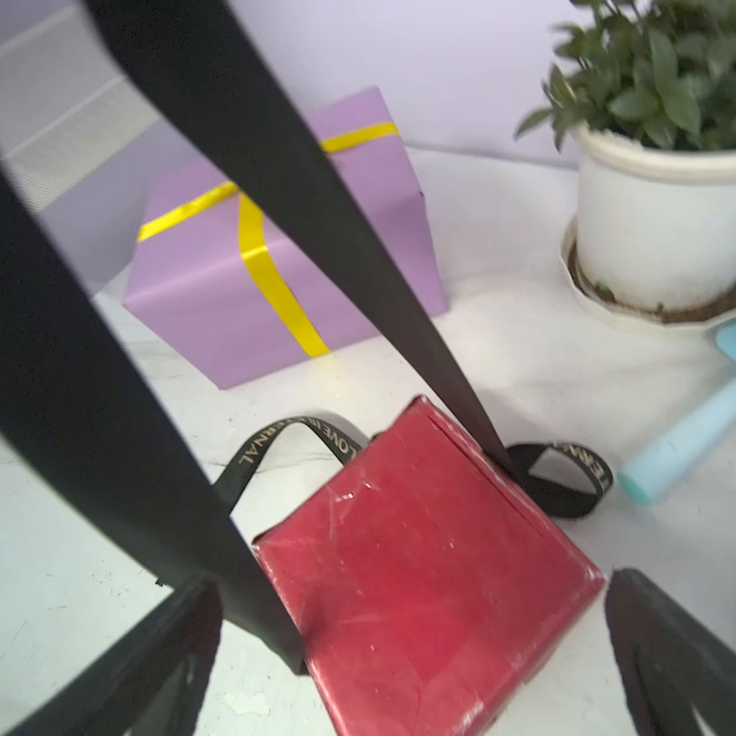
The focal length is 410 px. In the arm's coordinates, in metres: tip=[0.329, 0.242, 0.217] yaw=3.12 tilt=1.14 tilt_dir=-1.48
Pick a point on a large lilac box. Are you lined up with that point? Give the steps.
Large lilac box: pixel (285, 267)
Spot straight below the gripper: (466, 649)
Offset right in the image: about -0.115 m
Offset up in the image: about 0.223 m
Image right, in the arm's axes = (cos(yaw), sin(yaw)) = (cos(3.12), sin(3.12)) = (-1.000, 0.022)
Image up, in the arm's axes = (-sin(yaw), cos(yaw)) = (-0.022, -1.000)
Move = offset right * image right + offset up * image up = -0.115 * (-1.000, 0.022) + 0.223 * (-0.022, -1.000) = (0.110, -0.226) m
New position = tip + move = (0.329, 0.242) + (0.110, -0.226) = (0.439, 0.016) m
Distance to move = sqrt(0.110^2 + (-0.226)^2) = 0.251 m
Lined up (within 0.02 m)? 0.251 >= 0.02, so no
